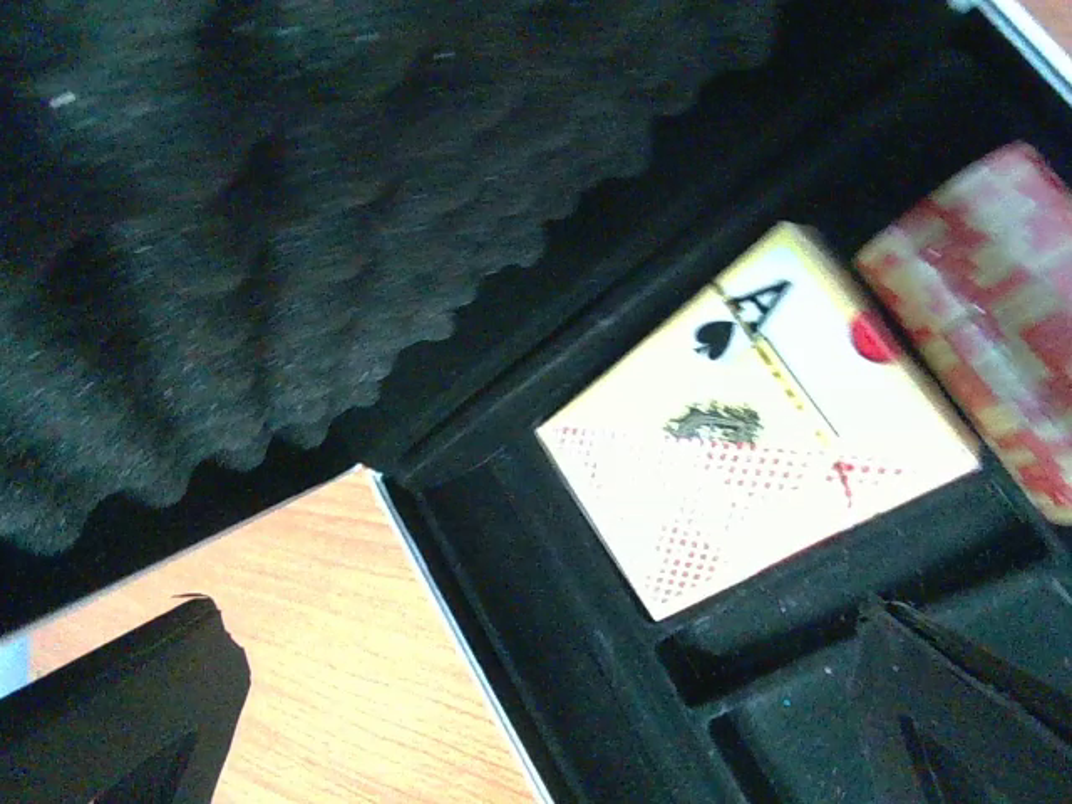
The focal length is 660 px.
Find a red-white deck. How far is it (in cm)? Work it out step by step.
Location: (762, 439)
Opposite edges: (605, 546), (890, 337)
Size in pixels = √((890 − 605)² + (546 − 337)²) = 353 px
Physical size ≈ 9.1 cm
Depth = focal length × physical size / size in pixels = 660 × 9.1 / 353 = 17.0 cm
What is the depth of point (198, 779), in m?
0.083
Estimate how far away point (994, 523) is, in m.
0.147
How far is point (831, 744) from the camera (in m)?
0.170
